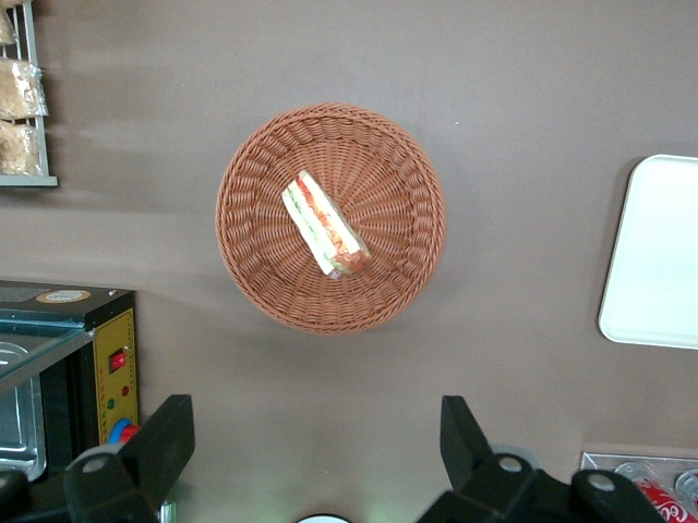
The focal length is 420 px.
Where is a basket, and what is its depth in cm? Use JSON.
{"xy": [262, 283], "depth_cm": 57.9}
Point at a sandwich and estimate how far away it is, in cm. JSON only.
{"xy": [323, 226], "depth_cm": 49.7}
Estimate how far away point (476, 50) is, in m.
0.54
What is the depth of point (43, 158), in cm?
56.9
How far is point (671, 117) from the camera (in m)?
0.56
